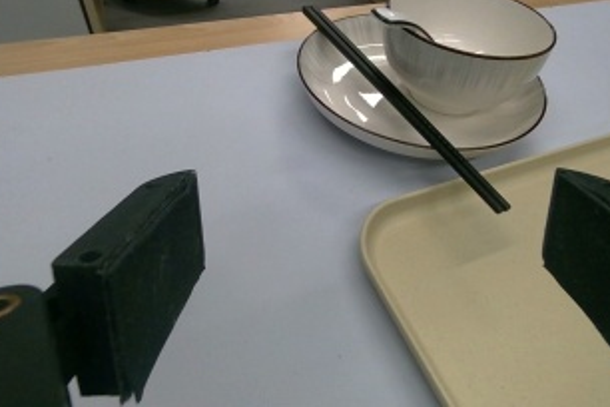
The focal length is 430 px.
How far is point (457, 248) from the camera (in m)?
0.236
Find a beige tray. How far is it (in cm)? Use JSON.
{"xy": [509, 348], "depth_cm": 19.8}
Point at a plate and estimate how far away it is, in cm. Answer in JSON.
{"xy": [347, 100], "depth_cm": 32.2}
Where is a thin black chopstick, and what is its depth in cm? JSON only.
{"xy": [411, 114], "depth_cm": 25.2}
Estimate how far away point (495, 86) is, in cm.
26.8
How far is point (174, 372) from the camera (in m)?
0.180
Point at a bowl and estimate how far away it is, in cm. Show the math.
Location: (465, 70)
Opposite edges: (385, 37), (542, 65)
Apparent size = sqrt((542 - 385)**2 + (65 - 37)**2) = 159 px
True size ~ 9.9 cm
Distance = focal length * true size / apparent size = 430 * 9.9 / 159 = 26.8 cm
